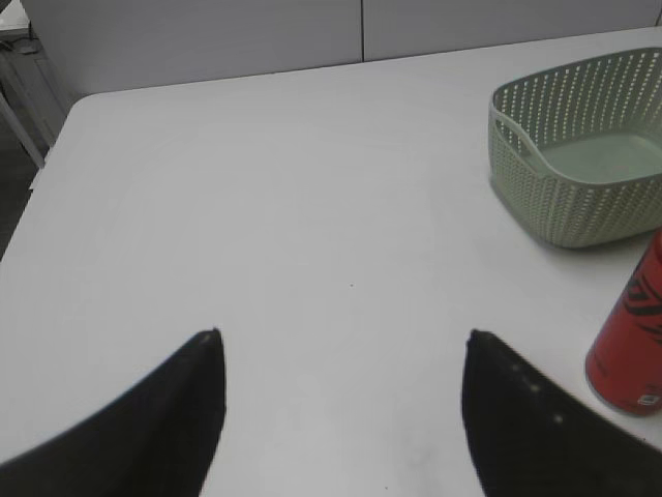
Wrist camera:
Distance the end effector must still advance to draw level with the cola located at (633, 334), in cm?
15.4 centimetres
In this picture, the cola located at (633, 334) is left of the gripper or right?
right
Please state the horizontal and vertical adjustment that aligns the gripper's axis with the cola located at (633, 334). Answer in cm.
right: 17.0 centimetres, down: 8.8 centimetres
